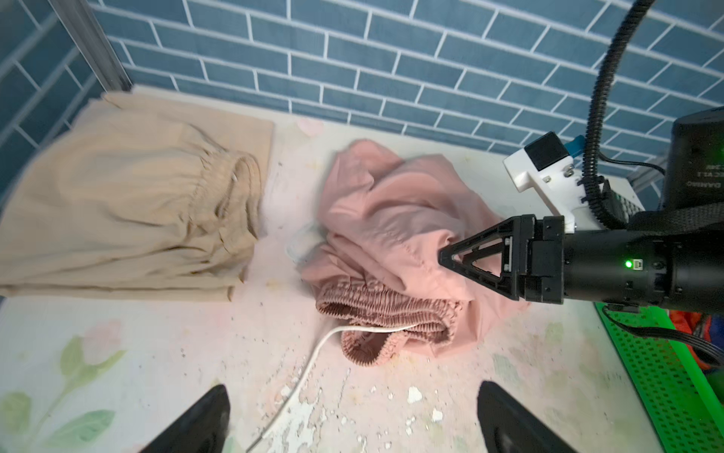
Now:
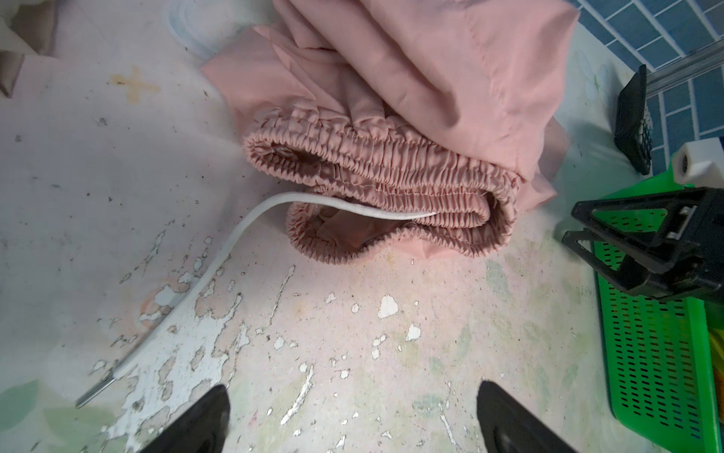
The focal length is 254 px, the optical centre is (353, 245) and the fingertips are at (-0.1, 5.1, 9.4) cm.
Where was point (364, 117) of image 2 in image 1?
[371, 281]
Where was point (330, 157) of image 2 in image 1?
[353, 304]
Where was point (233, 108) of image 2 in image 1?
[313, 286]
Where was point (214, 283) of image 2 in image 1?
[307, 382]
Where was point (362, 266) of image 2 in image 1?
[392, 366]
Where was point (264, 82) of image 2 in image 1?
[325, 272]
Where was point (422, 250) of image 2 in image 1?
[431, 351]
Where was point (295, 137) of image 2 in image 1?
[337, 298]
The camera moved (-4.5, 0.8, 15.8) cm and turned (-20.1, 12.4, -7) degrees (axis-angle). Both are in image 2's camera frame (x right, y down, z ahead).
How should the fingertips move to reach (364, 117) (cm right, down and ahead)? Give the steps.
Same point in image 1: (371, 281)
Lens distortion: small, but non-square pixels can throw off triangulation
Depth by eye ≈ 14.8 cm
Right of the camera ≈ 0.7 cm
Down from the camera ≈ -7.0 cm
From the fingertips = (right, down, depth) - fingertips = (0.7, -7.0, 14.8) - (-0.1, 5.1, 9.4) = (0.8, -12.1, 5.4) cm
Between the fingers? no
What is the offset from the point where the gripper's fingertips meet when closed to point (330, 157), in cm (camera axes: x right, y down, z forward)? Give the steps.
Same point in image 1: (353, 304)
Lens distortion: small, but non-square pixels can throw off triangulation
Depth by eye ≈ 14.3 cm
Right of the camera ≈ -1.3 cm
Down from the camera ≈ -4.6 cm
From the fingertips = (right, down, depth) - fingertips = (-1.3, -4.6, 14.3) - (-0.1, 5.1, 9.4) = (-1.2, -9.7, 4.9) cm
Between the fingers? no
